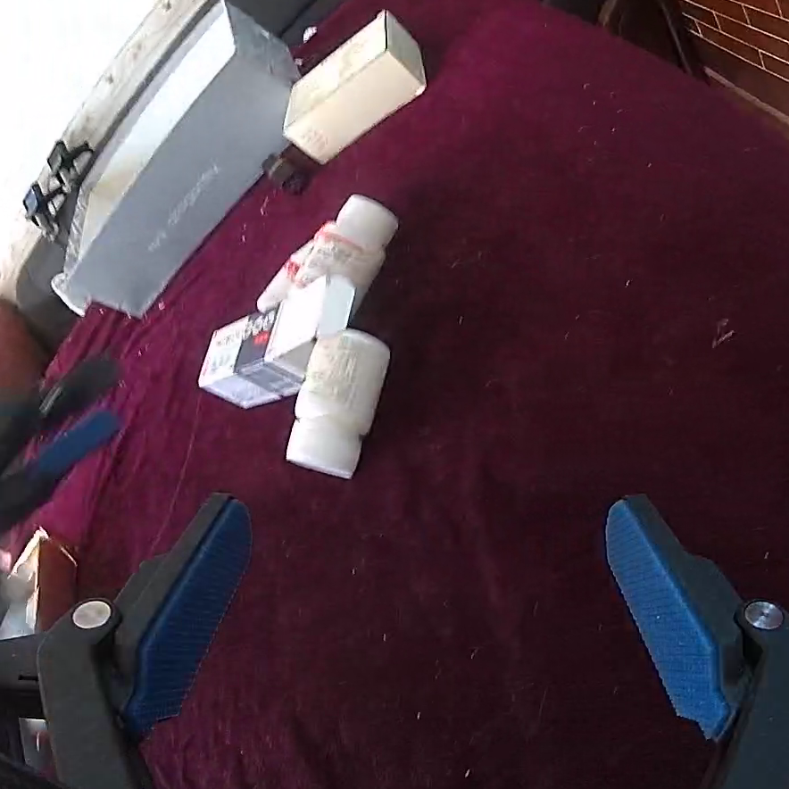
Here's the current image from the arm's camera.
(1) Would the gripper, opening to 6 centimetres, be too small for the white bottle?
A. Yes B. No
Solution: B
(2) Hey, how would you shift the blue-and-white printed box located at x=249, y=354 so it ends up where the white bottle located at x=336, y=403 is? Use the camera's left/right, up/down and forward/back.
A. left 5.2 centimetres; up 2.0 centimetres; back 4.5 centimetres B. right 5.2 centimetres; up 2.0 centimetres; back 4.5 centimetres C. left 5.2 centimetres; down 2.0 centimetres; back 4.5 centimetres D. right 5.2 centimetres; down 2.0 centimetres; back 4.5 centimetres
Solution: D
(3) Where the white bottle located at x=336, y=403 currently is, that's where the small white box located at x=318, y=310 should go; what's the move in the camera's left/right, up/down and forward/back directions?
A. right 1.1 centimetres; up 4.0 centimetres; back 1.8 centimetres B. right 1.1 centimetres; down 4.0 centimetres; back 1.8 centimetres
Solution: B
